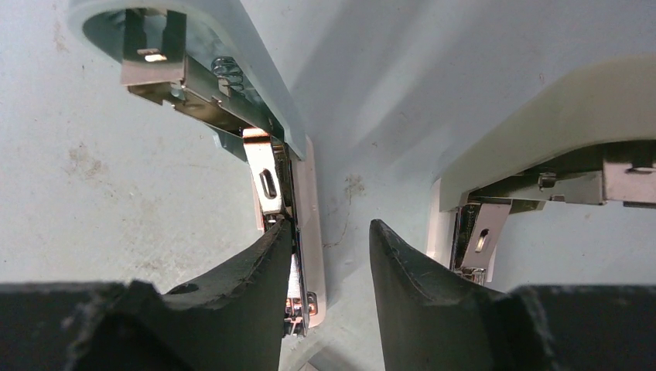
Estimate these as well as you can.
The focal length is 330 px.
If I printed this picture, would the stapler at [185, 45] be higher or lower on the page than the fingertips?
higher
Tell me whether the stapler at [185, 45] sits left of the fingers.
yep
